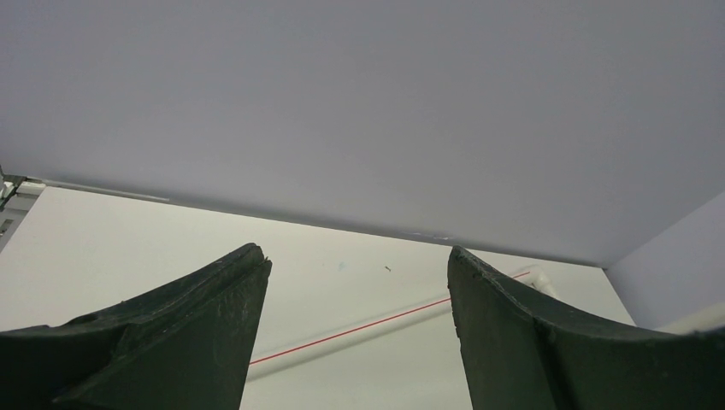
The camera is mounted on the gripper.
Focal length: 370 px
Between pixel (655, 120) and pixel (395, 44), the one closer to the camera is pixel (395, 44).
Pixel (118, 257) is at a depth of 47.6 cm.
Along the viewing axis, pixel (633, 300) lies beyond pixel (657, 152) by 26.4 cm.
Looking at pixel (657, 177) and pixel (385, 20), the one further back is pixel (657, 177).
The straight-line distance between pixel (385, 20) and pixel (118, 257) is 43.9 cm.
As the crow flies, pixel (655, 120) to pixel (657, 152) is 7.7 cm.
